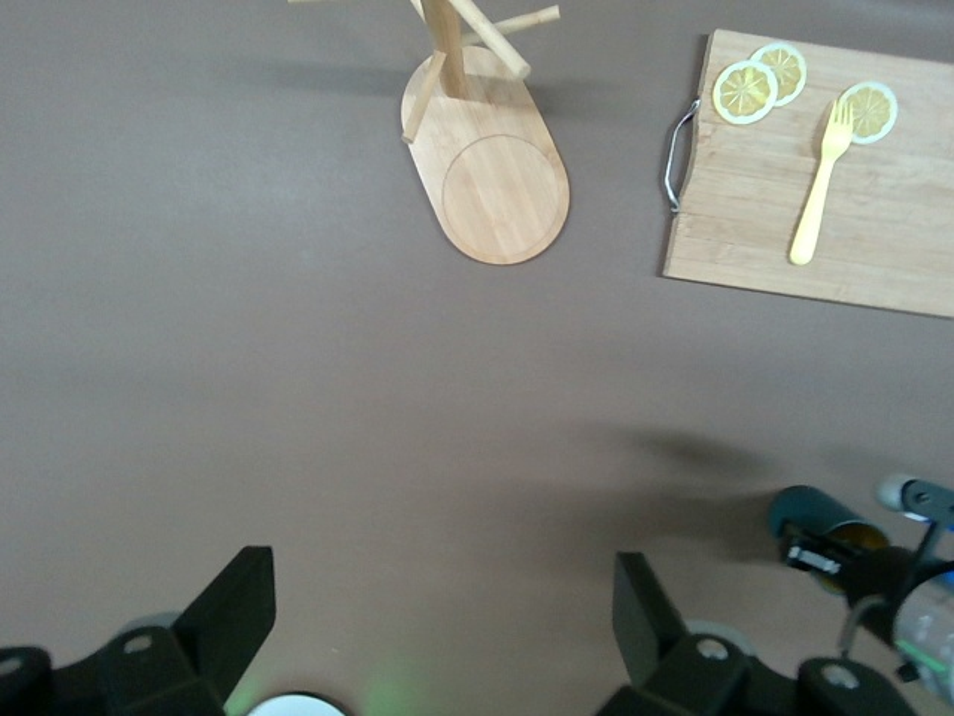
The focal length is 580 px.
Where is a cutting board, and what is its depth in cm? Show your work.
Pixel: (886, 239)
Endpoints: (808, 296), (844, 50)
Span in the image = √((844 − 808)² + (296 − 50)²) = 249 px
True span ≈ 23.7 cm
Depth = focal length × true span ÷ span in the image = 580 × 23.7 ÷ 249 = 55.2 cm
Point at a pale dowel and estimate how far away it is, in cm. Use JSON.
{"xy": [438, 58], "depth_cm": 44.1}
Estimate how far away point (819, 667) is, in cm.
9.9
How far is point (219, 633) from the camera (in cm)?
12.0
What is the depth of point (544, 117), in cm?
58.0
